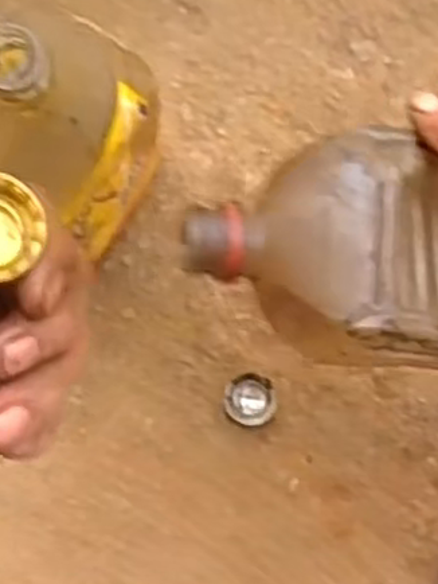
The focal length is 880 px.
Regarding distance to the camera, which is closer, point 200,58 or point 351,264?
point 351,264

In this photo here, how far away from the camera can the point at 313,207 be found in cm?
33.3

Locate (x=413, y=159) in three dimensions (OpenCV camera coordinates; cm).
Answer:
(7.4, -5.0, 34.1)

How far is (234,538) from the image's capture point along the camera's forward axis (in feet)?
1.693

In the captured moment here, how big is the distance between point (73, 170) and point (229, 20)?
0.709ft

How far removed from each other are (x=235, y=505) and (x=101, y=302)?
145 mm

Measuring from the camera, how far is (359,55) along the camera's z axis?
0.550 metres

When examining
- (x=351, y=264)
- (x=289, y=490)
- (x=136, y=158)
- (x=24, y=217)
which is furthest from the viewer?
(x=289, y=490)

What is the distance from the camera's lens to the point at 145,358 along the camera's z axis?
0.527m

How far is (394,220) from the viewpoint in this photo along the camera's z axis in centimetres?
33.4

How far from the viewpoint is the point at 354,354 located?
1.107ft

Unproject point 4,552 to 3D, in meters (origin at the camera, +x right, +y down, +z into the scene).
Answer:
(-0.127, 0.154, 0.514)

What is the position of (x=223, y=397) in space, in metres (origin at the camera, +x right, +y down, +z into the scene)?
(0.003, 0.063, 0.523)

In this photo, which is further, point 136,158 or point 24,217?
point 136,158

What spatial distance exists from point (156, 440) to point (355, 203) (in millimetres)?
241

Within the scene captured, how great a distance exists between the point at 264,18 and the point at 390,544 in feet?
1.069

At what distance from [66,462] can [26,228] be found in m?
0.287

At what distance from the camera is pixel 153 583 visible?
51.2cm

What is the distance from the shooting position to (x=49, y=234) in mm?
262

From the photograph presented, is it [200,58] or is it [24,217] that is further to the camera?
[200,58]

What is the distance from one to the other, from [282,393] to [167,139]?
166 mm

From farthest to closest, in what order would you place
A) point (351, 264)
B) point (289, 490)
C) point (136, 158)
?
point (289, 490)
point (136, 158)
point (351, 264)

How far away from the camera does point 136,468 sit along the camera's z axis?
520mm
